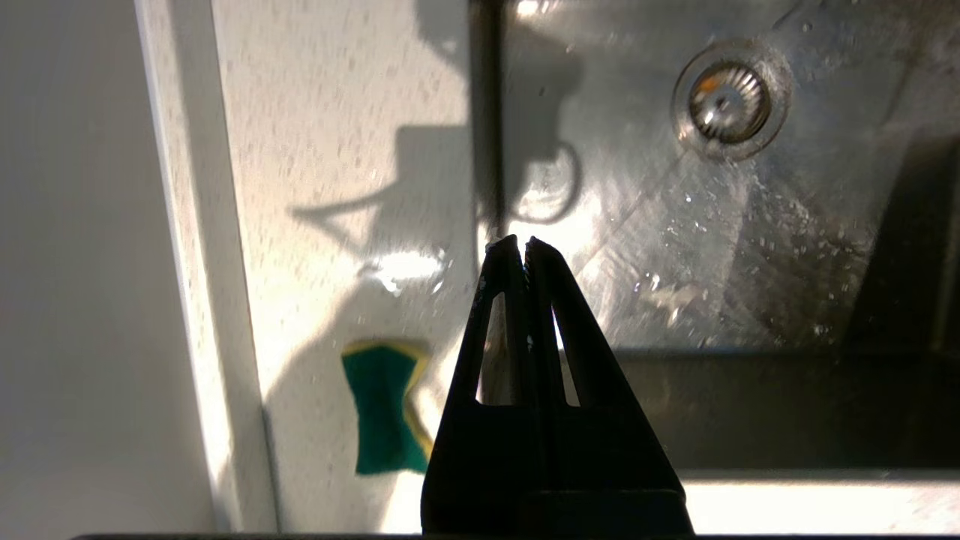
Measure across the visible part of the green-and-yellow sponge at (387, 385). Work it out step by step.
Real size ≈ 9.3 cm
Endpoints: (385, 339), (391, 472)
Size in the image = √((391 - 385)² + (472 - 339)²) = 133 px
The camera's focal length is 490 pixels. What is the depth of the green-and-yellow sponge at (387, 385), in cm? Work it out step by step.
Distance from the camera = focal length × real size / size in the image = 490 × 9.3 / 133 = 34.3 cm
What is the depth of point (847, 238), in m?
0.532
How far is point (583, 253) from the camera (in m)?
0.541
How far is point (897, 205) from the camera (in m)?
0.521
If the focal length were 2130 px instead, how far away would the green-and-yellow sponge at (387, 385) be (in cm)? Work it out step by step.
Distance from the camera = focal length × real size / size in the image = 2130 × 9.3 / 133 = 148.9 cm
